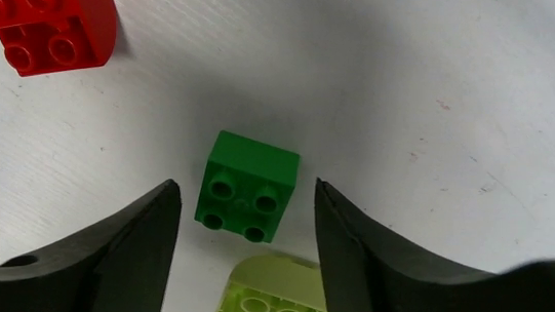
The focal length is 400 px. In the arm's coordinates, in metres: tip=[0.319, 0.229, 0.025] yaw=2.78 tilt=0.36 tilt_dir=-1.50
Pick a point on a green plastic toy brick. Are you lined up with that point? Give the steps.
Green plastic toy brick: pixel (248, 184)
Spot straight below the gripper: (246, 189)
Error right in the image ~ 0.002 m
Error up in the image ~ 0.008 m
Image right, in the arm's axes = (cos(yaw), sin(yaw)) = (cos(2.78), sin(2.78)) = (-0.935, 0.354)
Image up, in the arm's axes = (-sin(yaw), cos(yaw)) = (-0.354, -0.935)
Move = error right * image right + error up * image up = 0.002 * (-0.935, 0.354) + 0.008 * (-0.354, -0.935) = (-0.005, -0.007) m
Goal = tip + move = (0.319, 0.229) + (-0.005, -0.007) = (0.314, 0.222) m
Distance to move = sqrt((-0.005)**2 + (-0.007)**2) = 0.009 m
Lined up (within 0.02 m)? 0.009 < 0.02, so yes
